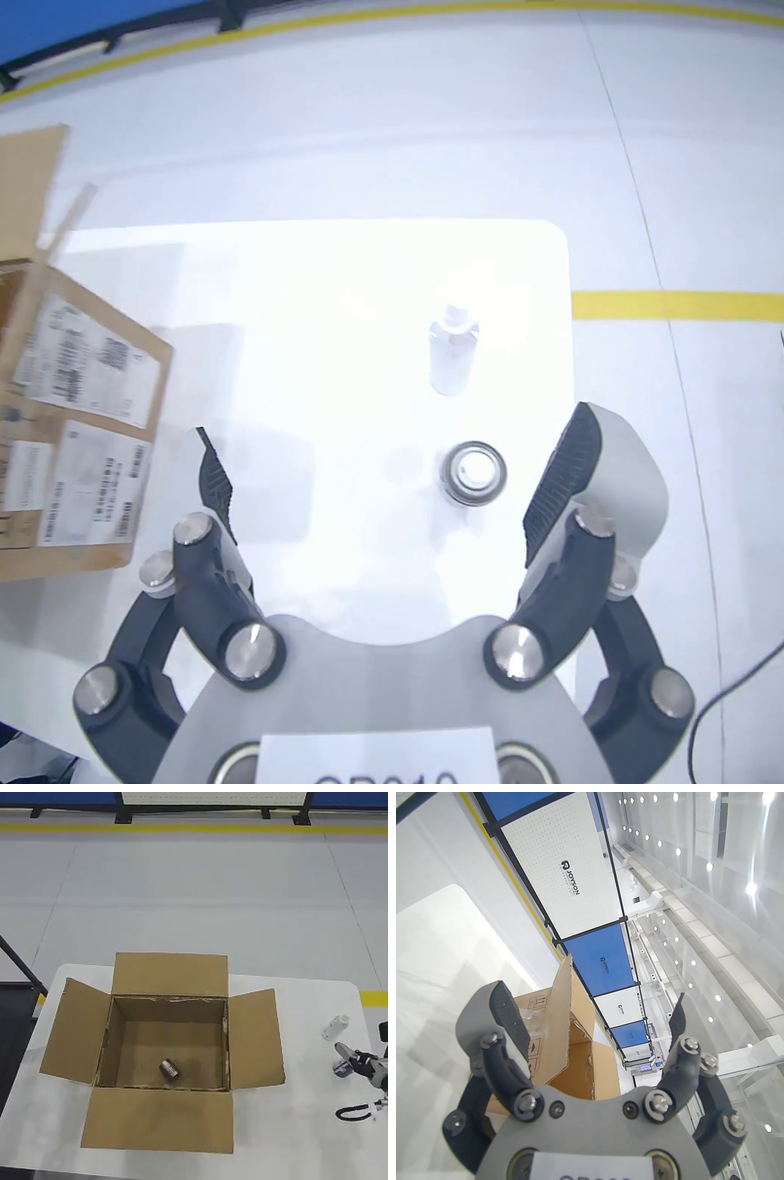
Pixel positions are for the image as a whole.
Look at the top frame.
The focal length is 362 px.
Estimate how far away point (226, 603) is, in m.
0.066
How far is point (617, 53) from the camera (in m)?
1.309
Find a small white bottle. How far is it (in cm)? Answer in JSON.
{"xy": [453, 355], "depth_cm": 28.3}
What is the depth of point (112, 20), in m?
1.691
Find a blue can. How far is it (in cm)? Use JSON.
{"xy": [475, 474], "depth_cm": 22.8}
